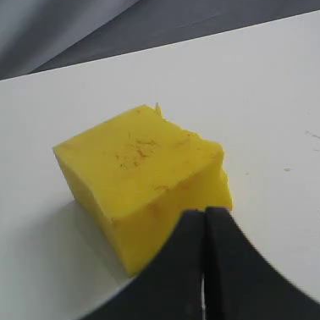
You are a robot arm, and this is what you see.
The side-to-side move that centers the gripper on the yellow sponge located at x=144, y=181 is 4.3 centimeters to the left.
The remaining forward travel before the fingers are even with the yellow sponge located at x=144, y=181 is 17.8 centimeters.
